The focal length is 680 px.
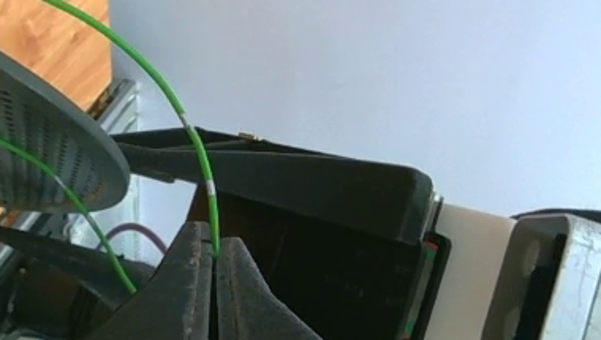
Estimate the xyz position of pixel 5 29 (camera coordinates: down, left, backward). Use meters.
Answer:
(-0.103, 0.215, -0.472)

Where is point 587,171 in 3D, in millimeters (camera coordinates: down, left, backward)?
(1, -304, -772)

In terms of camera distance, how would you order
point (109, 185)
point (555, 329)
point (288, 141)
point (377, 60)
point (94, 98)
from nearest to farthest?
point (555, 329)
point (109, 185)
point (94, 98)
point (377, 60)
point (288, 141)

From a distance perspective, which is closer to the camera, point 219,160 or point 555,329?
point 555,329

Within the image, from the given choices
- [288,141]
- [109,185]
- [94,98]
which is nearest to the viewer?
[109,185]

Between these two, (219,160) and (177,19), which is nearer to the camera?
(219,160)

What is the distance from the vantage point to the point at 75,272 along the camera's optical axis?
20.5cm

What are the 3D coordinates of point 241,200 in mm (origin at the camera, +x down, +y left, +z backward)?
(10, 20, -220)

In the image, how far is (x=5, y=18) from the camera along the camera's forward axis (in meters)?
0.470

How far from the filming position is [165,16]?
744 mm

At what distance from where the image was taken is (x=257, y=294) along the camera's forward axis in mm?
102

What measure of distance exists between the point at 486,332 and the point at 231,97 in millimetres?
617

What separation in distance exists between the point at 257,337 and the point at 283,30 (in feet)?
2.202

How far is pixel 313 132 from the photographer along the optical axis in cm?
79.8

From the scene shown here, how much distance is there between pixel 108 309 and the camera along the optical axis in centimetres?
52.1

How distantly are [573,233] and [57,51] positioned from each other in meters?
0.491

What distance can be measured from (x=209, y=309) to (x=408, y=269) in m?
0.112

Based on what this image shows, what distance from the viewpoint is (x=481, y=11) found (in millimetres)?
694

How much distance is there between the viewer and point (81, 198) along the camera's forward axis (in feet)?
0.722

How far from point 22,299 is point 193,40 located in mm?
353

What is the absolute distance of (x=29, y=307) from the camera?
530 mm

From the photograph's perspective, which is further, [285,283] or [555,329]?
[285,283]

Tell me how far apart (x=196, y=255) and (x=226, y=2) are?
25.17 inches
